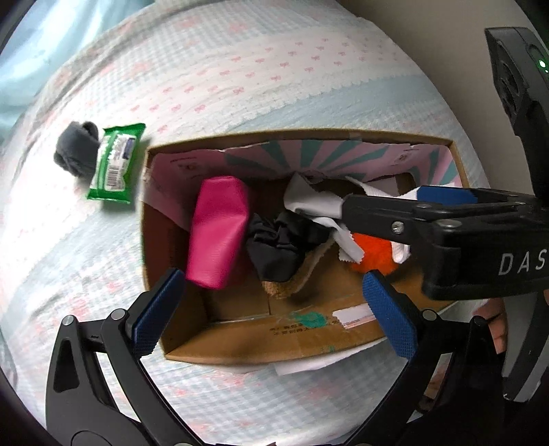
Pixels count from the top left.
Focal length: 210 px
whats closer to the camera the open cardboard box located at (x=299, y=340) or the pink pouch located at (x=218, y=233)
The open cardboard box
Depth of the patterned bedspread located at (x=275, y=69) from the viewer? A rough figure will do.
~28 centimetres
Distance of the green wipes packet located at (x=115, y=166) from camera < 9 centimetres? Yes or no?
No
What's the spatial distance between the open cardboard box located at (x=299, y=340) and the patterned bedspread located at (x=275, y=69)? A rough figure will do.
~35 centimetres
